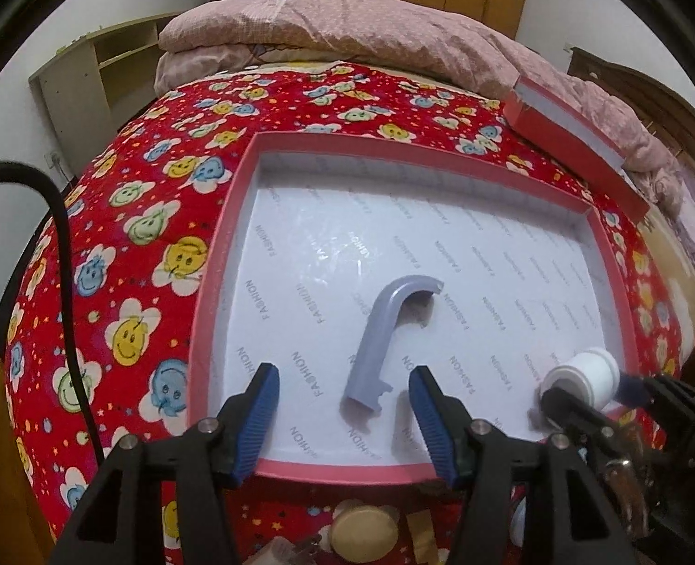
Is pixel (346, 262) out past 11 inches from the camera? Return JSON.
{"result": false}
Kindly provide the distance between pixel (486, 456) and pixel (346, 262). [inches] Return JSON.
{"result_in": 4.5}
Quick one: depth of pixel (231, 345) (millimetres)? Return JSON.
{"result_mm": 126}
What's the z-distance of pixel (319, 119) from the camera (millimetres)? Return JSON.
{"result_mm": 245}
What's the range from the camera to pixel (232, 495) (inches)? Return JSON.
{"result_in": 3.8}
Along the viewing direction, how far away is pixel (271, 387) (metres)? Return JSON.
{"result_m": 0.107}
